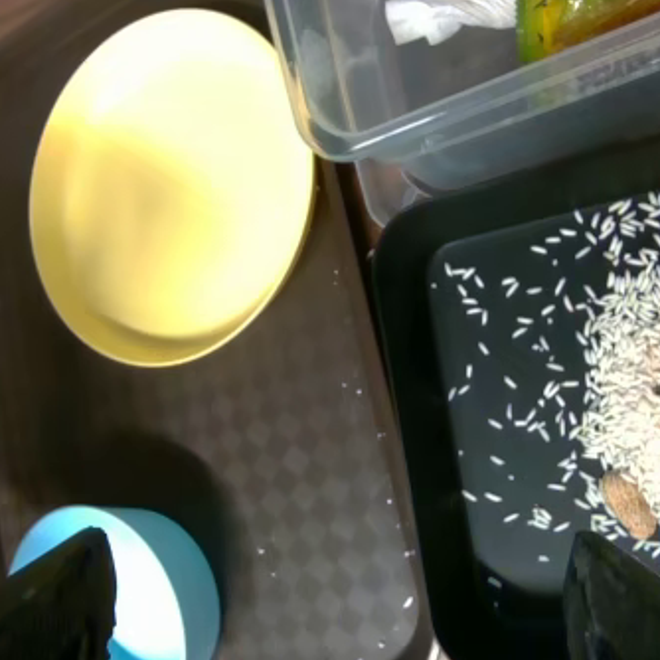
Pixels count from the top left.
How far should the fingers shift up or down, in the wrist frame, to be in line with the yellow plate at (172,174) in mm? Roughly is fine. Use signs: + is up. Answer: +13
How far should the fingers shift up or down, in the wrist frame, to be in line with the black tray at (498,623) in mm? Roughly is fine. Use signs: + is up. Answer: -148
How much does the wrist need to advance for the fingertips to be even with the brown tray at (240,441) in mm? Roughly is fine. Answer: 209
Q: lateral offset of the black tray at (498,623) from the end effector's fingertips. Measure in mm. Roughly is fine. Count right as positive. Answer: +71
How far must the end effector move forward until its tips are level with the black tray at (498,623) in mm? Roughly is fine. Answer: 129
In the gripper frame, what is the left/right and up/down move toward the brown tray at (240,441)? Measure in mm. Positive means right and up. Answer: -49, -109
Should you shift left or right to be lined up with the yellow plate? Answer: left
